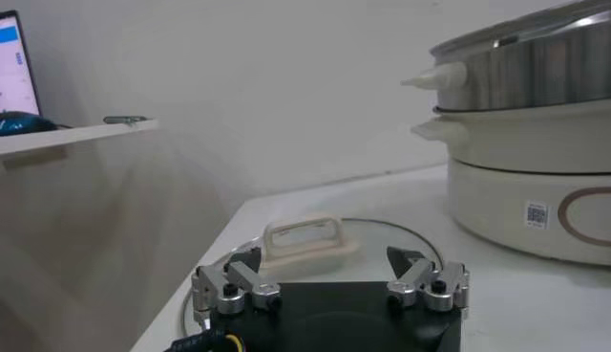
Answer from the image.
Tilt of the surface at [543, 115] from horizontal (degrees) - 66°
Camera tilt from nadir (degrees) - 77°
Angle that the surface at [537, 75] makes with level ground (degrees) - 89°
